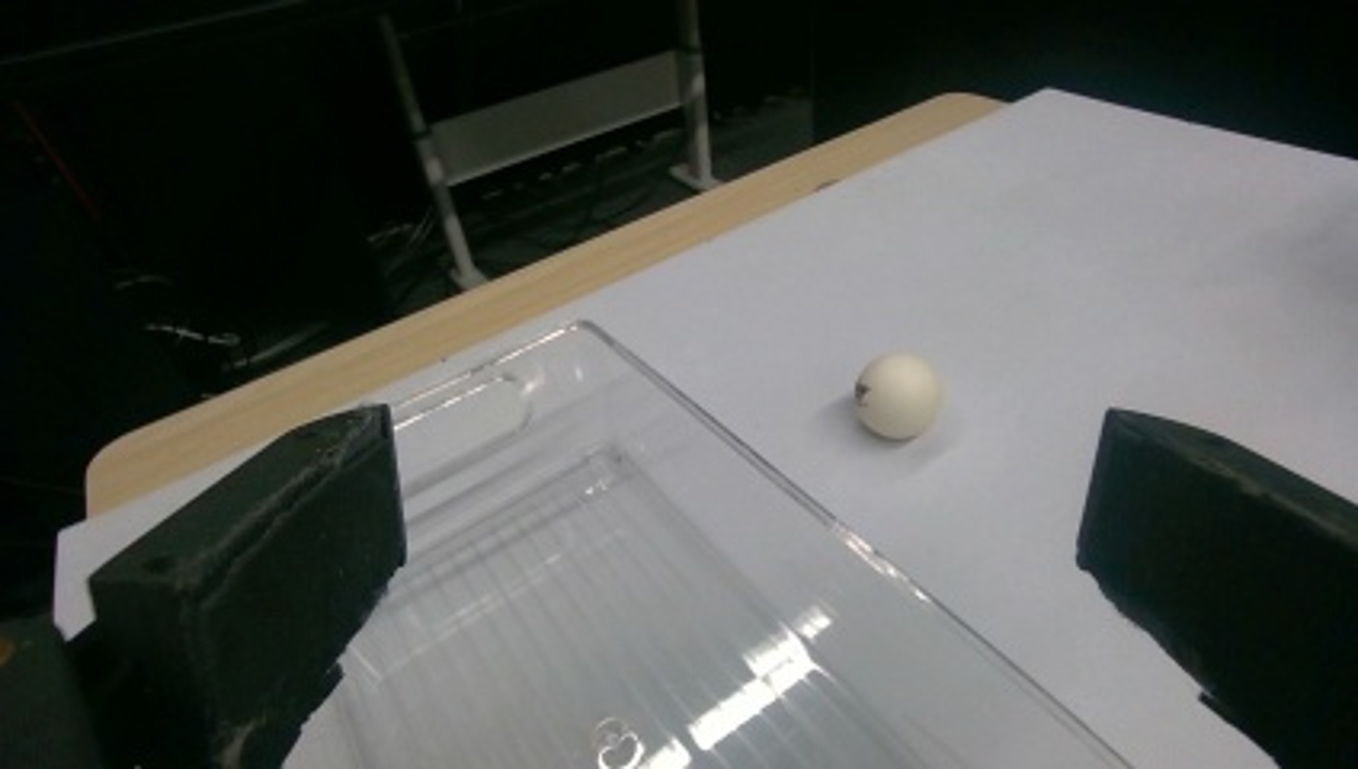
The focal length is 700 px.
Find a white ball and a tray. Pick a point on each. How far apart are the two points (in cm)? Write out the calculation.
White ball: at (898, 392), depth ≈ 31.8 cm
Tray: at (638, 616), depth ≈ 28.4 cm
Offset in the image plane ≈ 14.8 cm
Depth offset = 31.8 - 28.4 = 3.4 cm
Distance = √(offset in the image plane² + depth offset²) = √(14.8² + 3.4²) = 15.2 cm
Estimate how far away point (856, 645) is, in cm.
26.7
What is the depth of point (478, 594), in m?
0.299
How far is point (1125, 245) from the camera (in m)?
0.447
